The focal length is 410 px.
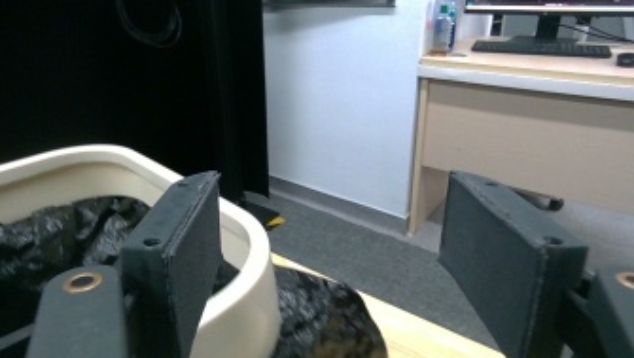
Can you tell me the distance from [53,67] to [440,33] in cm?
127.7

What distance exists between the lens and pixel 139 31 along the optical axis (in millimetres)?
1432

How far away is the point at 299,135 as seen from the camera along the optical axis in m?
1.90

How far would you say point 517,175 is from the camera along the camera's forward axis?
4.689 feet

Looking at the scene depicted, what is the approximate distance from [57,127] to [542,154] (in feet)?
5.18

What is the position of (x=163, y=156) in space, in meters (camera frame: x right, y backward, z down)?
(-0.637, -1.676, -0.095)

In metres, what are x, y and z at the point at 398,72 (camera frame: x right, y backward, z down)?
(0.293, -1.501, -0.386)

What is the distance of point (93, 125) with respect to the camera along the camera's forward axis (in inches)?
55.18

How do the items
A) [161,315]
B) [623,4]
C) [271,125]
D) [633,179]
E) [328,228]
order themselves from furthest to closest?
[271,125]
[328,228]
[623,4]
[633,179]
[161,315]

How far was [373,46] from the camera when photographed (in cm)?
151.6

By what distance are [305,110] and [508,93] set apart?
0.82 meters

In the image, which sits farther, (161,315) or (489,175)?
(489,175)

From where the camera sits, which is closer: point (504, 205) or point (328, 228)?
point (504, 205)

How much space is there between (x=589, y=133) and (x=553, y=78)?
19.4 cm

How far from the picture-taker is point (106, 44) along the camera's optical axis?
1.36m

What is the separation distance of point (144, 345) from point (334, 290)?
11.6 cm

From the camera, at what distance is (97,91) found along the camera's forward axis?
54.30 inches

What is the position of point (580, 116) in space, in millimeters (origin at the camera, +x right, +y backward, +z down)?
(774, -1239, -185)

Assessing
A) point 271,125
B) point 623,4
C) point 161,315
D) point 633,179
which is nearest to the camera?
point 161,315

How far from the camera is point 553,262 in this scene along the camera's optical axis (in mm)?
71

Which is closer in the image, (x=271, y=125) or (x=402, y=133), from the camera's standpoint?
(x=402, y=133)

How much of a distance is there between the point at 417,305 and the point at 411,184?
48.3 centimetres

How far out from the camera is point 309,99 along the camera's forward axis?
1785 millimetres
